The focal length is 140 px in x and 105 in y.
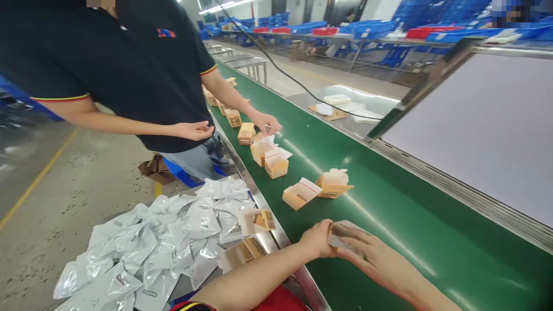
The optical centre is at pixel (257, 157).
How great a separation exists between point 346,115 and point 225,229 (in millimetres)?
1064

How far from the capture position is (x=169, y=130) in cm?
44.6

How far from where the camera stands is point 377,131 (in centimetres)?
65.9

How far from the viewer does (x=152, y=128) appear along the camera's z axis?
0.439 m

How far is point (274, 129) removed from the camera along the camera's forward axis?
0.497 meters

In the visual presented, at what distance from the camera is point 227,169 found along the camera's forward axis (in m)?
1.604

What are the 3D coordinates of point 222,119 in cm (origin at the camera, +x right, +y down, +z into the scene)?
(-26.2, -38.0, 103.0)

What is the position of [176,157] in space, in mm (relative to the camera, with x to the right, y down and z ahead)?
(-402, 1, 678)

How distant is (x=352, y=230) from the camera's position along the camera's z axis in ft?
1.070

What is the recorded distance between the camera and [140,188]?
5.322ft

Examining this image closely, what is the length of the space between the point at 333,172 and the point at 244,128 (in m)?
0.537

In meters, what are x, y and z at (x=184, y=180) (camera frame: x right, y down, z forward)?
(-0.586, 0.247, 1.107)

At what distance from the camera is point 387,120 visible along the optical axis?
1.990 feet

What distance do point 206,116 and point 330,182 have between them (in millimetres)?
556

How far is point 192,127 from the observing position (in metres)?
0.458
